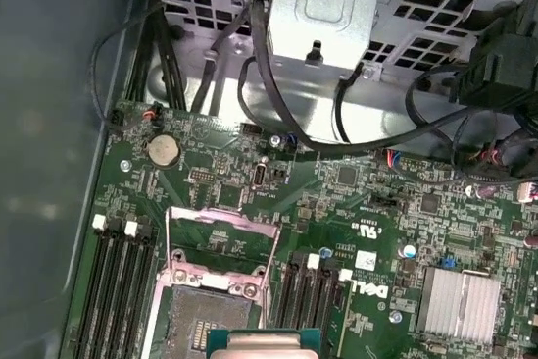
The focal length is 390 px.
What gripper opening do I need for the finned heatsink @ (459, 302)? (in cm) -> 4.6 centimetres wide.
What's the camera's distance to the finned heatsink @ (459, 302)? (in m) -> About 0.245 metres.
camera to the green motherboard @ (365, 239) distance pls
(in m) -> Close to 0.258 metres.
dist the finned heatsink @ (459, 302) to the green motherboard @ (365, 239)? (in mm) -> Around 70 millimetres.
